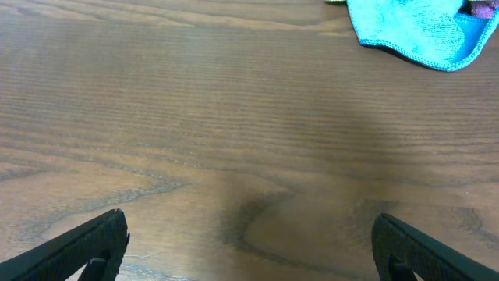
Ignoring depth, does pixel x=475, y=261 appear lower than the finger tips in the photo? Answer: yes
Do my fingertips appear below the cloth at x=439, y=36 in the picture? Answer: yes
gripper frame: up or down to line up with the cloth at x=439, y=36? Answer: up
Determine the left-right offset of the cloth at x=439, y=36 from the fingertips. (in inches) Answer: right 7.6 inches
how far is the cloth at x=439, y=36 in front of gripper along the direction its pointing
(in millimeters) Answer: 202 millimeters
